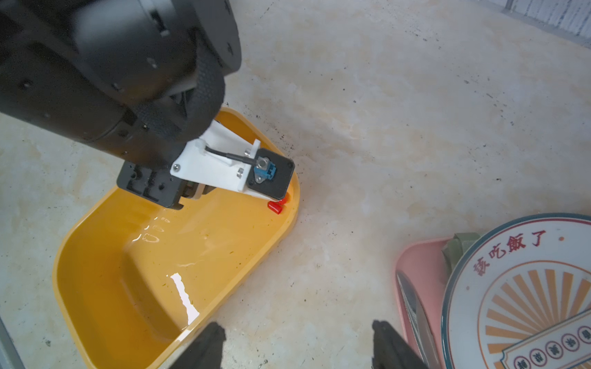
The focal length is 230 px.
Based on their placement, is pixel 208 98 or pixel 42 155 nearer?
pixel 208 98

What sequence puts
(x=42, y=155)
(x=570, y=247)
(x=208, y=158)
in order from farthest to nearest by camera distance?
1. (x=42, y=155)
2. (x=570, y=247)
3. (x=208, y=158)

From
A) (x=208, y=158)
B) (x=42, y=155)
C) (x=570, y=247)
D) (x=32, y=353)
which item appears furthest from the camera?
(x=42, y=155)

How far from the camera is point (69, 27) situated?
88 mm

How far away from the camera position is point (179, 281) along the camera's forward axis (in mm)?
272

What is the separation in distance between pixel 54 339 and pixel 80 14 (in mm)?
371

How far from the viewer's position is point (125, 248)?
29.3cm

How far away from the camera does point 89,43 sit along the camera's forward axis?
0.091 meters

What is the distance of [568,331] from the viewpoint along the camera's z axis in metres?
0.188

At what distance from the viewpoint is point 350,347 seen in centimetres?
22.5

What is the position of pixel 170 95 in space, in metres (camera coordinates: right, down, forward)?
(-0.059, -0.039, 0.112)

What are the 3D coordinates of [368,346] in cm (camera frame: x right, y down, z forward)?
(7.3, 15.0, 22.3)

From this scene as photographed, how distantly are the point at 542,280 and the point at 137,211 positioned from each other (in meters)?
0.421

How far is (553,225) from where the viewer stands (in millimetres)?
197

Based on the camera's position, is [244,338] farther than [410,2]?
No

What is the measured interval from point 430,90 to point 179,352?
1.354ft

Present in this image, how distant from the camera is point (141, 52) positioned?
3.64 inches

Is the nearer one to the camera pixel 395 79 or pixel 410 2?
pixel 395 79

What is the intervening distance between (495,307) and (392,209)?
0.387 ft

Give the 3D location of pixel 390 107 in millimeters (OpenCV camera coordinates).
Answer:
(121, -91, 298)

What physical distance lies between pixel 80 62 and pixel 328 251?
0.232m

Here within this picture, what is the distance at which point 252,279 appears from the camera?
0.853 feet

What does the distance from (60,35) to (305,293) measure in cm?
24.6
